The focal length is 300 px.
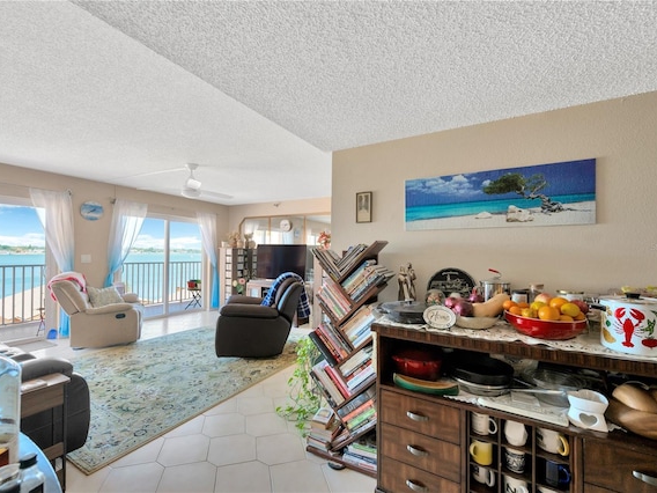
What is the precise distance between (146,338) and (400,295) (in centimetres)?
379

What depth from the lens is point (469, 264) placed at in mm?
1696

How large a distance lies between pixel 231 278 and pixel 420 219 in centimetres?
479

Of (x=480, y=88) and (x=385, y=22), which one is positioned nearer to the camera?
(x=385, y=22)

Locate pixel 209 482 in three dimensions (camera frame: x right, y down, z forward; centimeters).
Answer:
(-60, 120, 149)

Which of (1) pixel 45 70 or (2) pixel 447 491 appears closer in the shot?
(2) pixel 447 491

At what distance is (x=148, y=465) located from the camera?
159 cm

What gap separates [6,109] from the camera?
1977mm

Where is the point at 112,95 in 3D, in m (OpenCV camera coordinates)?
(-1.34, -0.93, 1.80)

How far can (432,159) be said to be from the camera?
5.91ft

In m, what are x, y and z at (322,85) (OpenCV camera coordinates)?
(-0.03, -0.72, 1.32)

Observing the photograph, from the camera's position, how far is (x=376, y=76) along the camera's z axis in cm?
126

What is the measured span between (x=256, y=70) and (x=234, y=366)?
2.77m

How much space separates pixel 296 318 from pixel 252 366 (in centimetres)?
195

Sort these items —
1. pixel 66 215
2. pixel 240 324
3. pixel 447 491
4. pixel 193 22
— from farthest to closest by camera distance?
pixel 66 215 → pixel 240 324 → pixel 447 491 → pixel 193 22

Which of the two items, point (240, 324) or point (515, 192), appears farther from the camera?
point (240, 324)

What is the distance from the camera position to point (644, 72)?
1231 millimetres

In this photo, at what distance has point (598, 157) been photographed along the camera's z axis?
144 centimetres

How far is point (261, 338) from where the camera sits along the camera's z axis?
3242 millimetres

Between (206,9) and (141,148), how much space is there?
2.32 metres

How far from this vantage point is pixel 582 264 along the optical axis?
1467mm

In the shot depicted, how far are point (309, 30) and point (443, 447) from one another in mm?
1686

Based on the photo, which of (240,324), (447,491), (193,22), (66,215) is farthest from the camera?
(66,215)
